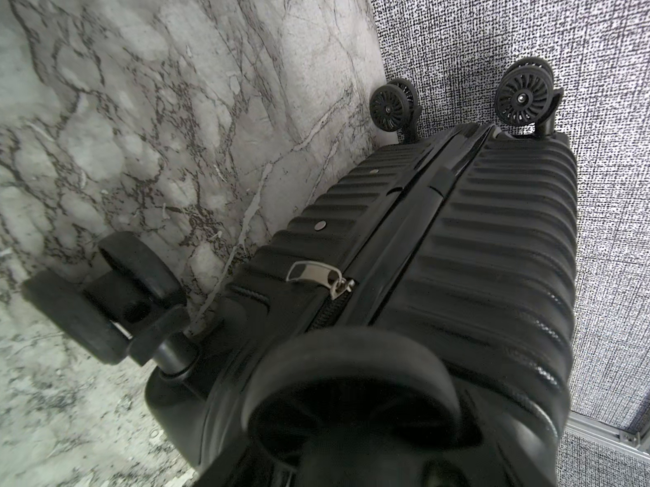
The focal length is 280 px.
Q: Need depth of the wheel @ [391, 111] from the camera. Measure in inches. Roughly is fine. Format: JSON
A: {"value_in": 12}
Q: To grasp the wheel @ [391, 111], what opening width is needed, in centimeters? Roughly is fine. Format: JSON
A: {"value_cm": 5}
